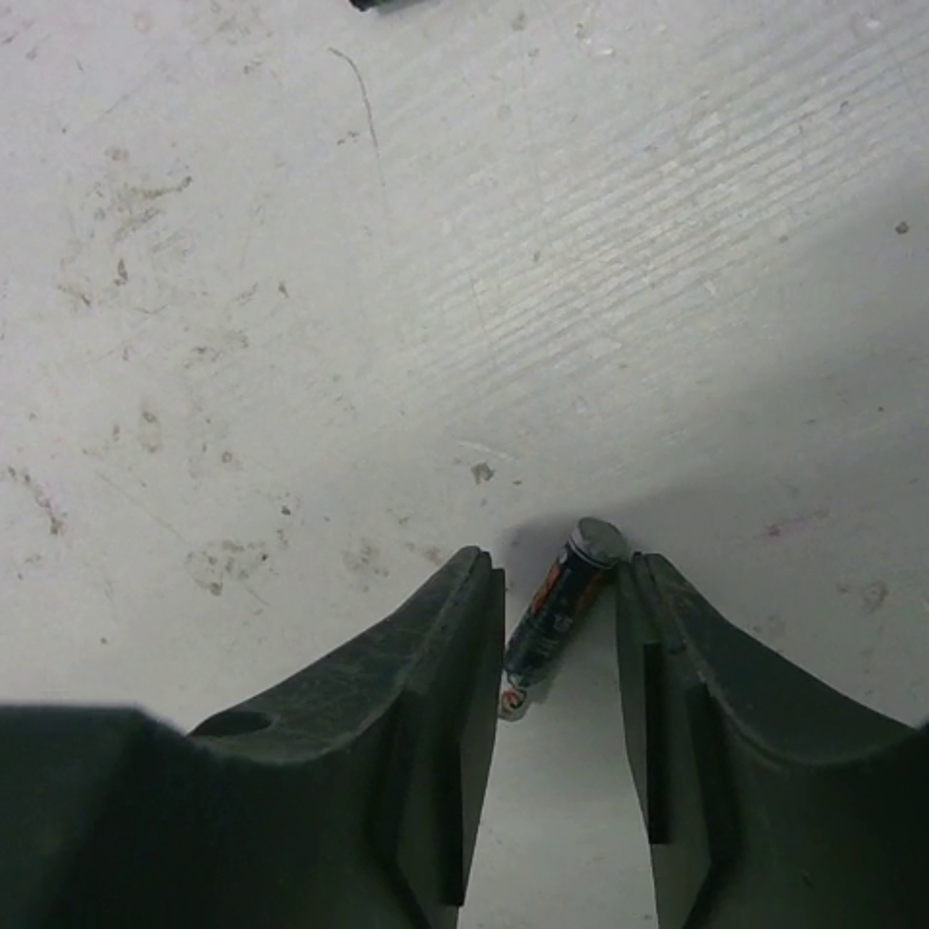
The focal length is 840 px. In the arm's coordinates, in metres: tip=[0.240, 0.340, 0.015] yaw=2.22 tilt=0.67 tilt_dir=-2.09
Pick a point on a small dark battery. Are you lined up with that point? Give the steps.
Small dark battery: at (556, 610)
Going straight down, the gripper lands at: (559, 565)
Offset right in the image ~ -0.001 m
Offset up in the image ~ -0.008 m
Image right, in the arm's axes = (cos(yaw), sin(yaw)) = (cos(2.22), sin(2.22)) = (-0.605, 0.797)
Image up, in the arm's axes = (-sin(yaw), cos(yaw)) = (-0.797, -0.605)
Move = offset right * image right + offset up * image up = -0.001 * (-0.605, 0.797) + (-0.008) * (-0.797, -0.605) = (0.007, 0.004) m
Goal = tip + move = (0.240, 0.340) + (0.007, 0.004) = (0.247, 0.344) m
Length of the move = sqrt(0.007**2 + 0.004**2) = 0.008 m
Lined up (within 0.02 m)? 0.008 < 0.02, so yes
